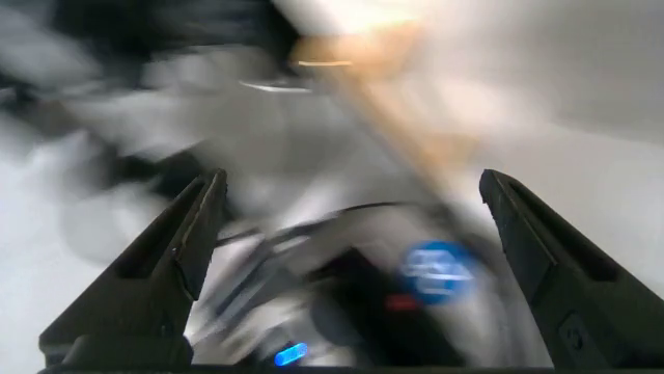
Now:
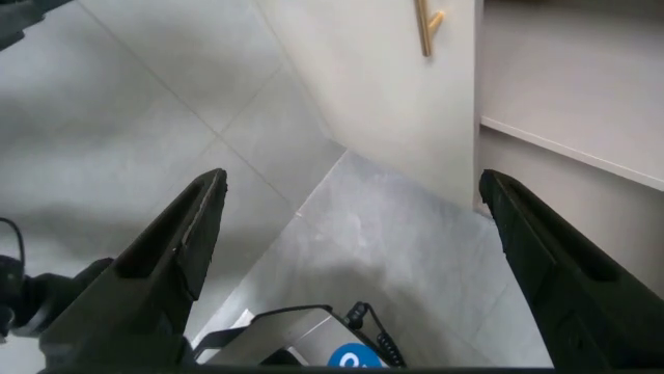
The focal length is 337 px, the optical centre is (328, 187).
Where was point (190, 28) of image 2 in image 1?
out of view
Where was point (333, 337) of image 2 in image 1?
[417, 233]
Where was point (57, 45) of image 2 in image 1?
out of view
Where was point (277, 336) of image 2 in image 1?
[359, 229]
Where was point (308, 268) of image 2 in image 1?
[392, 175]
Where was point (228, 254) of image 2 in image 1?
[312, 155]
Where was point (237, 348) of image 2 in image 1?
[319, 239]
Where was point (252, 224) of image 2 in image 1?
[336, 126]
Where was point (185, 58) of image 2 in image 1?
out of view
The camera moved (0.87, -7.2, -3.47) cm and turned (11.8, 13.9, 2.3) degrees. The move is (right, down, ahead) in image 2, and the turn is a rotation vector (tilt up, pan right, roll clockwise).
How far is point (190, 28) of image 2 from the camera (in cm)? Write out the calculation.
Same point in image 1: out of view, so can't triangulate
Estimated depth ≈ 56.4 cm
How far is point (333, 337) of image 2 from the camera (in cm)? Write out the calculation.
Same point in image 1: (417, 233)
Lens distortion: small
Without the rotation = (417, 233) rotated by (-11.8, -13.9, -2.3) degrees = (338, 302)
Disparity in y = 302 - 337 = -35 px
Pixels from centre = 302 - 187 = 115 px
Depth = (focal length · move down - pixels from centre · move ahead) / disparity = (337 · (-7.2) - 115 · (-3.47)) / (-35) = (-2426.4 - (-399.05)) / (-35) = -2027.35 / (-35) = 57.9 cm
